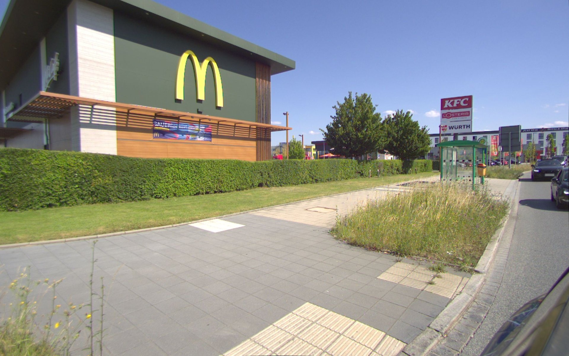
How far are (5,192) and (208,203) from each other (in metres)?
5.48

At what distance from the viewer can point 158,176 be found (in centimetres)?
1068

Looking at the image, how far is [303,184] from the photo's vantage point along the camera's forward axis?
16196 millimetres

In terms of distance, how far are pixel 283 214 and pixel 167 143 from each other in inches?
450

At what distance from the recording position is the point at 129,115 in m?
15.6

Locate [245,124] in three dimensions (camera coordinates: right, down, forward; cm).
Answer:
(-258, -354, 2168)

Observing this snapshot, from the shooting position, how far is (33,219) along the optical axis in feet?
23.2

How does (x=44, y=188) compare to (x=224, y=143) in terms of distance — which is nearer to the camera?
(x=44, y=188)

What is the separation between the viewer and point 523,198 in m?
13.5

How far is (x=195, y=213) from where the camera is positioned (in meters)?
8.09

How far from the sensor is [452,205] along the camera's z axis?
23.4ft

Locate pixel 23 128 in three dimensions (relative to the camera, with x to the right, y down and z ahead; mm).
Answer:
(-20737, -3551, 23698)

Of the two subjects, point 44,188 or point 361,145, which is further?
point 361,145

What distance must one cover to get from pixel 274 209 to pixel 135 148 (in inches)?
411

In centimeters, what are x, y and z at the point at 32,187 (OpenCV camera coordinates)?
(-704, 34, 835)

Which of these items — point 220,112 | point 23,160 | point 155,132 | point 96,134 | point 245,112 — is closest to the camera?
point 23,160

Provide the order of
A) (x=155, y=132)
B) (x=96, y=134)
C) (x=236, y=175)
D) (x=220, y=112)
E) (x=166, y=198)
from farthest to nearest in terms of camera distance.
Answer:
1. (x=220, y=112)
2. (x=155, y=132)
3. (x=96, y=134)
4. (x=236, y=175)
5. (x=166, y=198)

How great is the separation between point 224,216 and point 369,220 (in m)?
3.75

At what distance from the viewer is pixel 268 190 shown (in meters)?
13.4

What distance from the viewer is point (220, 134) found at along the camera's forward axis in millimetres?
19987

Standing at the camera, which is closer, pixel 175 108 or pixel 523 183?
pixel 175 108

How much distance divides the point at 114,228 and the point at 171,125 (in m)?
12.1

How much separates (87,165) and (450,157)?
1794 cm
